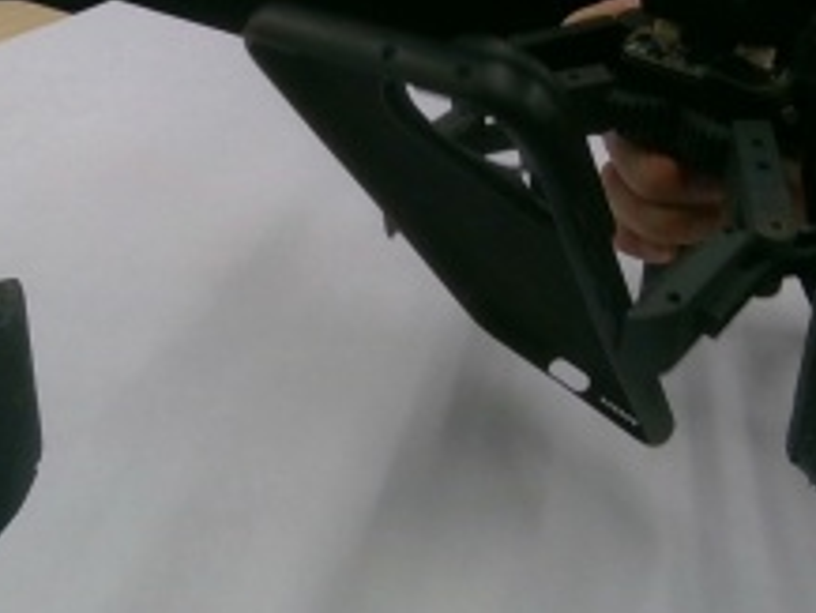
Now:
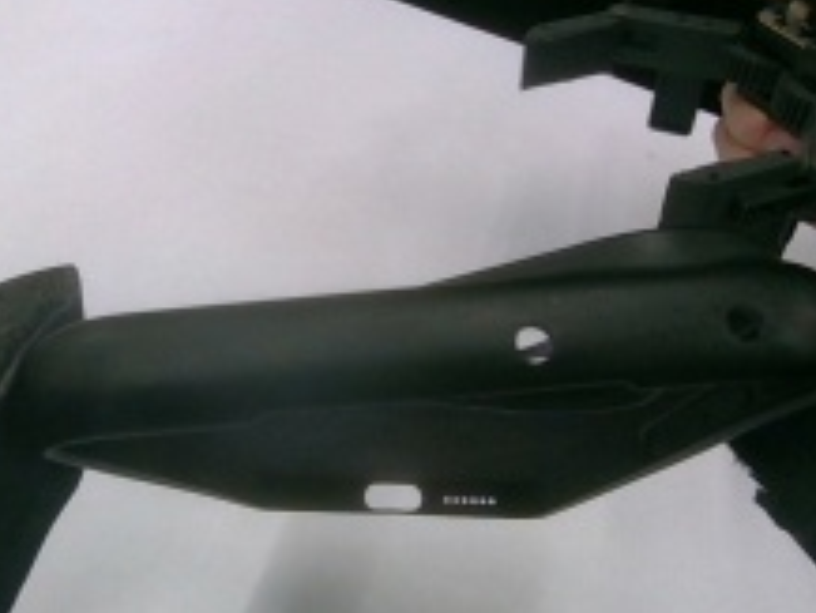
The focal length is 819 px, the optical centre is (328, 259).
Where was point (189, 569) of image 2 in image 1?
out of view
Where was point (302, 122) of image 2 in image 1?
[249, 179]
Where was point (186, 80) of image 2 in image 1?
[132, 146]
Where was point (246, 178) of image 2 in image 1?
[188, 232]
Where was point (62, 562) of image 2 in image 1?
out of view
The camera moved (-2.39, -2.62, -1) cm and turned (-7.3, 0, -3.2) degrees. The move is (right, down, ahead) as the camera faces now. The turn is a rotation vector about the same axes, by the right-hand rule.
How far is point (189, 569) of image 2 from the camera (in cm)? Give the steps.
Match in image 1: out of view, so can't triangulate
Depth by eye ≈ 23.5 cm
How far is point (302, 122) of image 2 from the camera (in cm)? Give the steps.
Match in image 1: (249, 179)
Lens distortion: small
Without the rotation = (249, 179) rotated by (7.3, 0, 3.2) degrees = (255, 67)
Shift in y = 67 − 122 = -55 px
Pixels from centre = 67 − 259 = -192 px
Depth = (focal length × move down − pixels from centre × move ahead) ÷ shift = (819 × (-2.62) − (-192) × (-1)) ÷ (-55) = (-2145.78 − 192) ÷ (-55) = -2337.78 ÷ (-55) = 42.5 cm
